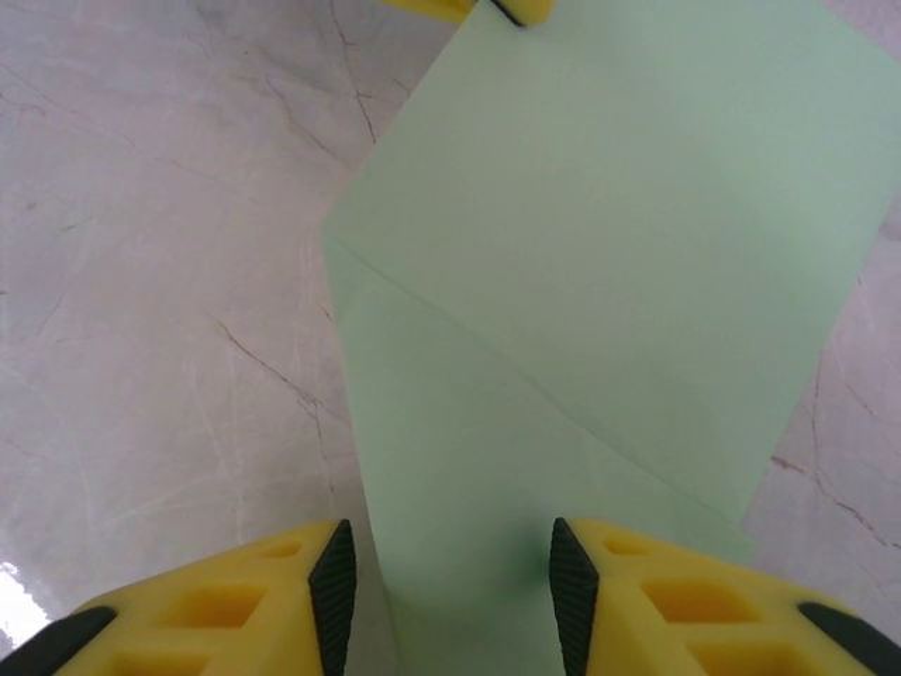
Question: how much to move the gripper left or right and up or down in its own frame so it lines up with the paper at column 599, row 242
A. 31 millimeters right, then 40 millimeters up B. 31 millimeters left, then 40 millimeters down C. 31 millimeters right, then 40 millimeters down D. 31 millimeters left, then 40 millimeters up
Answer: A

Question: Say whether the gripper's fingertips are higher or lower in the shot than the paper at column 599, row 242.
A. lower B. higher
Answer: A

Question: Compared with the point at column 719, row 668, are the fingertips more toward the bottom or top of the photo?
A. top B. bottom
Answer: A

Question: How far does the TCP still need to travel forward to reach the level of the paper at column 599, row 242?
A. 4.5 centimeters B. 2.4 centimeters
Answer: A

